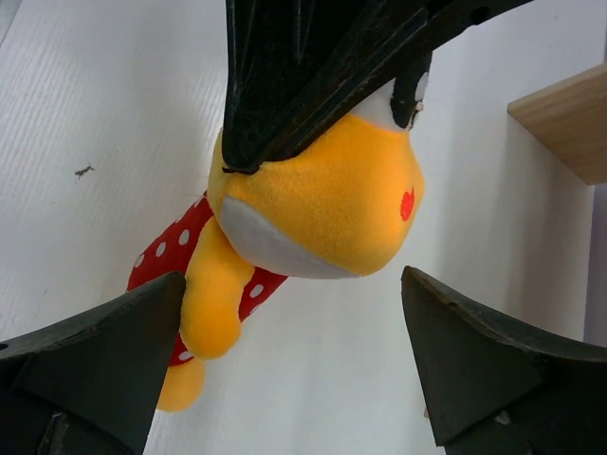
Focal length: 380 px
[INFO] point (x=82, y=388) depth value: 0.081 m.
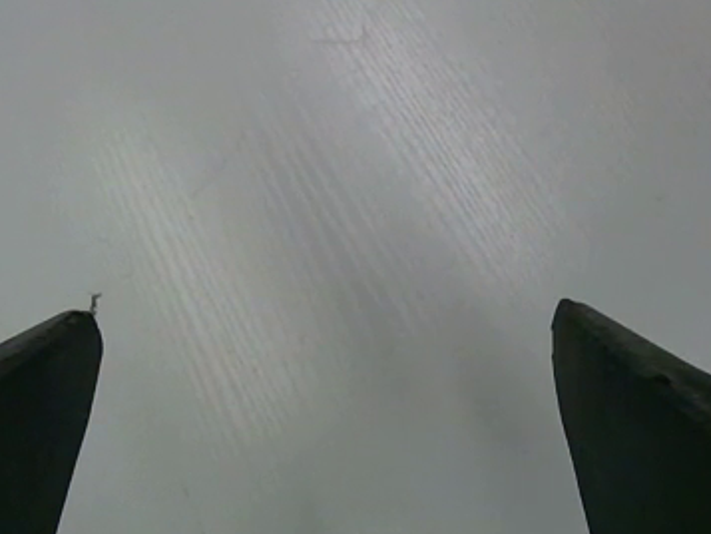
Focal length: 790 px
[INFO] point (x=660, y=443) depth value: 0.099 m.
